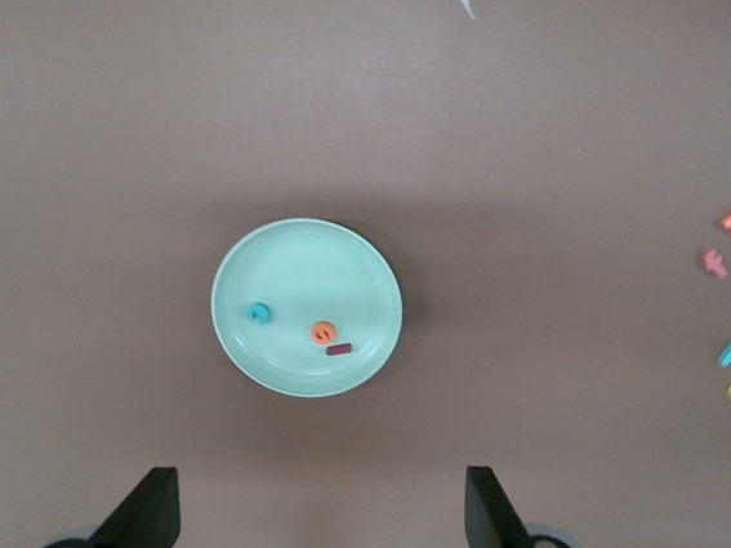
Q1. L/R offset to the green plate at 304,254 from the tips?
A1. Left by 4.2 cm.

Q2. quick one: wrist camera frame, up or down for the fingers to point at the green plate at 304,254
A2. Up.

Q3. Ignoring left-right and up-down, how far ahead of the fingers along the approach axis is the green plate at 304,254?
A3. Approx. 36.2 cm.

